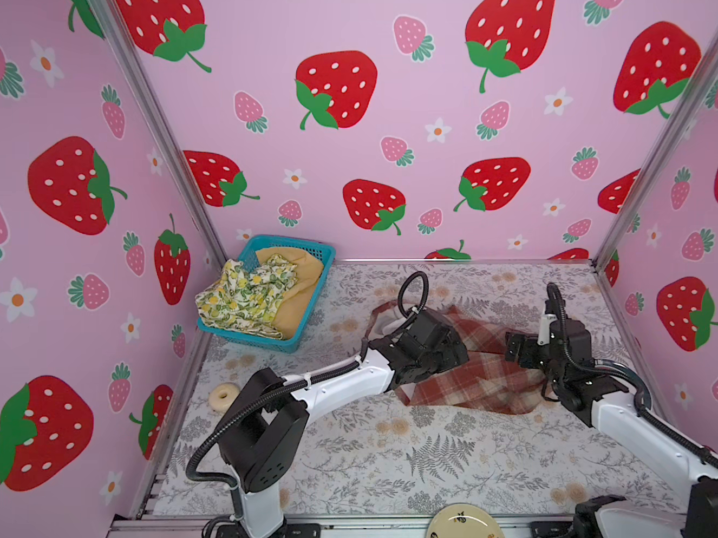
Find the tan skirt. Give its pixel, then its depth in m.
(292, 314), 1.095 m
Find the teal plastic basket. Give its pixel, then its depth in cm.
(291, 343), 94.1 cm
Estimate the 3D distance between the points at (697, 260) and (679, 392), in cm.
31.3
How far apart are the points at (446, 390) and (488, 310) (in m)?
0.302
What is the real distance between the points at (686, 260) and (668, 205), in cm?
15.1
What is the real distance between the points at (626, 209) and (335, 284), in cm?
85.8
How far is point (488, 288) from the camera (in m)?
1.187
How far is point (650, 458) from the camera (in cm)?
51.1
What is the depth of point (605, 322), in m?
1.105
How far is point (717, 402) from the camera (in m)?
0.822
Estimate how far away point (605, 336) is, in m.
1.068
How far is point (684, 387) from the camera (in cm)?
92.3
